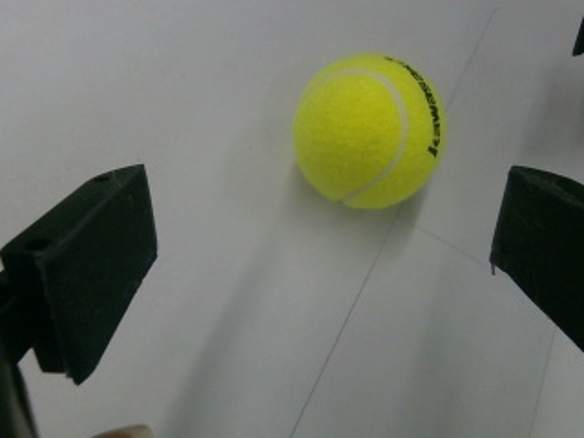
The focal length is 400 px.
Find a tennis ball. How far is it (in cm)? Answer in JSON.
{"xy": [371, 123], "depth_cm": 14.7}
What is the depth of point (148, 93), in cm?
21.0
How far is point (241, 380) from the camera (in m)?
0.160
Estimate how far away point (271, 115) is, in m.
0.216
